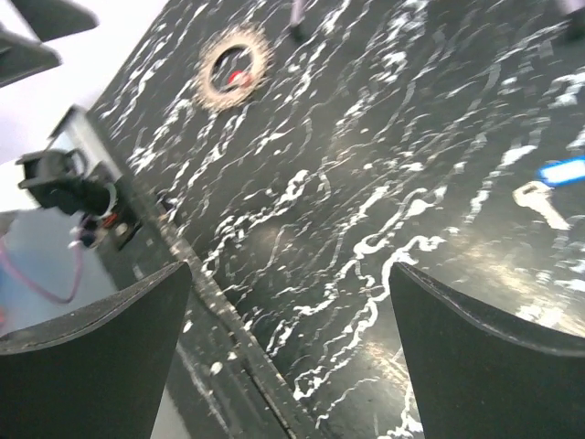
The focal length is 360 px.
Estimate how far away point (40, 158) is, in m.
0.542
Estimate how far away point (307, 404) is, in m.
0.403
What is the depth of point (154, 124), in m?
0.655
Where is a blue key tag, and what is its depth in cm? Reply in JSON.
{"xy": [568, 171], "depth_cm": 33.4}
